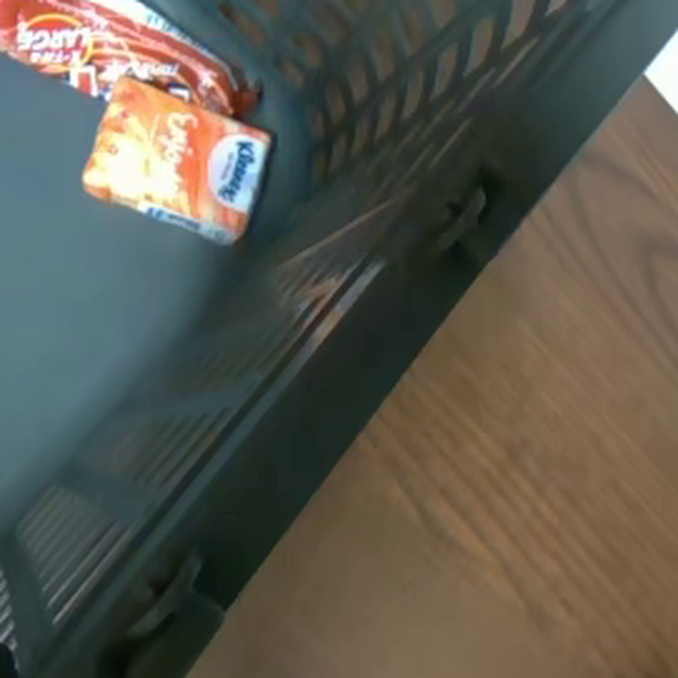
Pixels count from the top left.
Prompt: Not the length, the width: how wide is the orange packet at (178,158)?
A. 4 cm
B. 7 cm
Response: B

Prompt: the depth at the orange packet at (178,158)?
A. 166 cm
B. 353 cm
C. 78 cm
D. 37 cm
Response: D

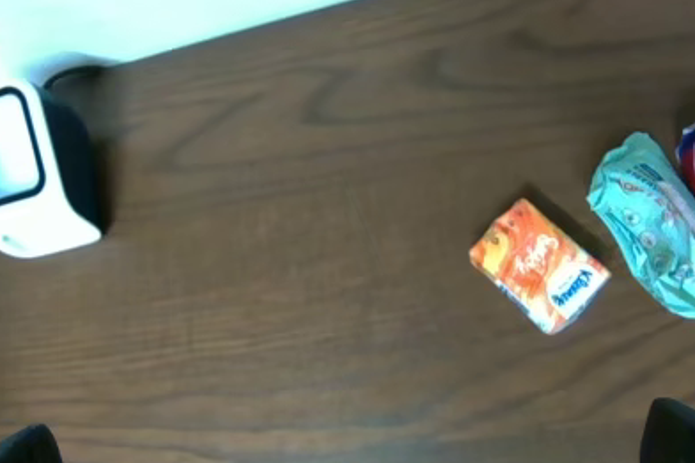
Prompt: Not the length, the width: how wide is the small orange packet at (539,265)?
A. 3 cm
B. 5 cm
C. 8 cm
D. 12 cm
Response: B

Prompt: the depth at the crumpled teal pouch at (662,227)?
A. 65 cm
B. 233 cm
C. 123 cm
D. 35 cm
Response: D

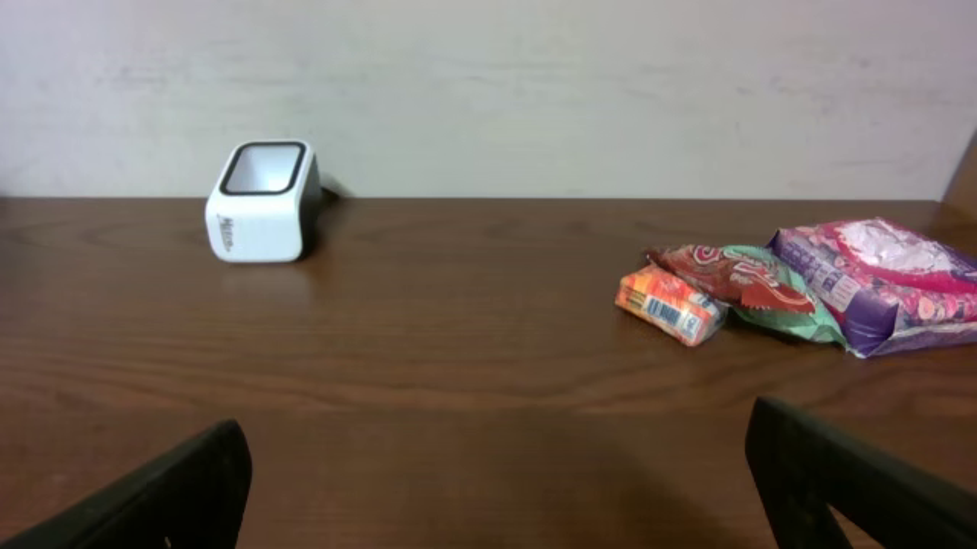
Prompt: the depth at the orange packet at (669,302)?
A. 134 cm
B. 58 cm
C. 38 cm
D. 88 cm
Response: C

